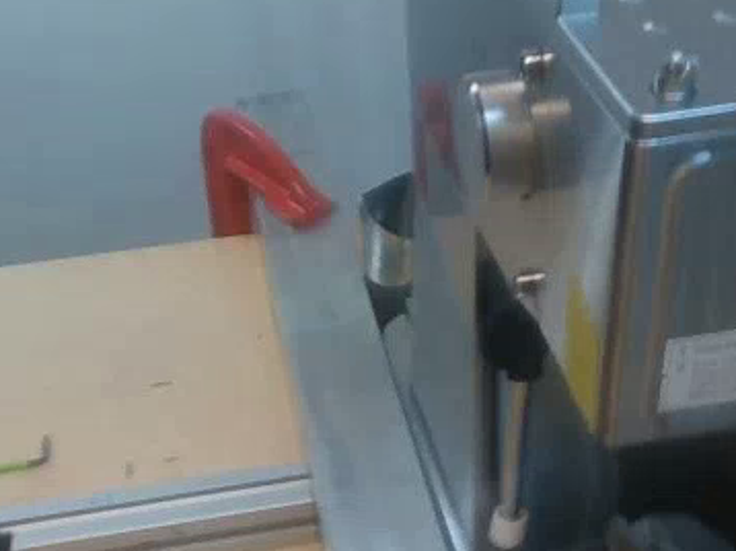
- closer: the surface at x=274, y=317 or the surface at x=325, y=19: surface at x=274, y=317
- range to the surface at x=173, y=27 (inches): 44
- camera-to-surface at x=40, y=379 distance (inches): 28
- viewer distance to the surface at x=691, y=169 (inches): 11
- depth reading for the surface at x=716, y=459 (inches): 20
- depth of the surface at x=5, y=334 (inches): 29
